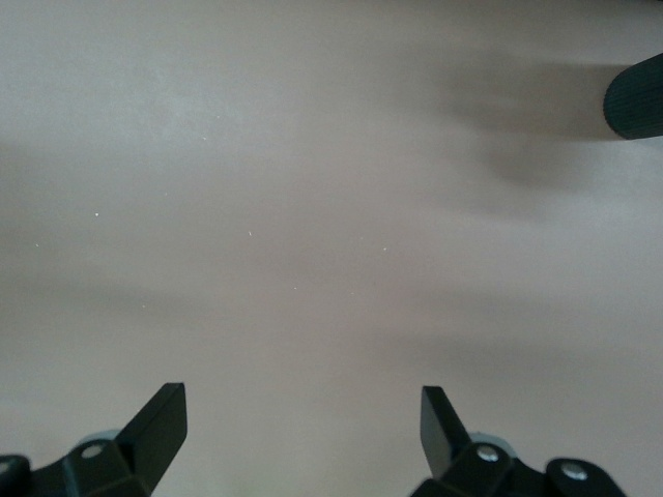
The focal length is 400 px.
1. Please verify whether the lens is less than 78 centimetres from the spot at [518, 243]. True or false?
True.
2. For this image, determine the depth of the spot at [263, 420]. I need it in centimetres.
61.2
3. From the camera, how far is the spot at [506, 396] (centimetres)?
59.8
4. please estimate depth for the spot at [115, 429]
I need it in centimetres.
62.0
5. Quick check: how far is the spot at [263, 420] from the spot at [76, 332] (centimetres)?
31.0
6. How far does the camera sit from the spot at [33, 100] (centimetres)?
53.4
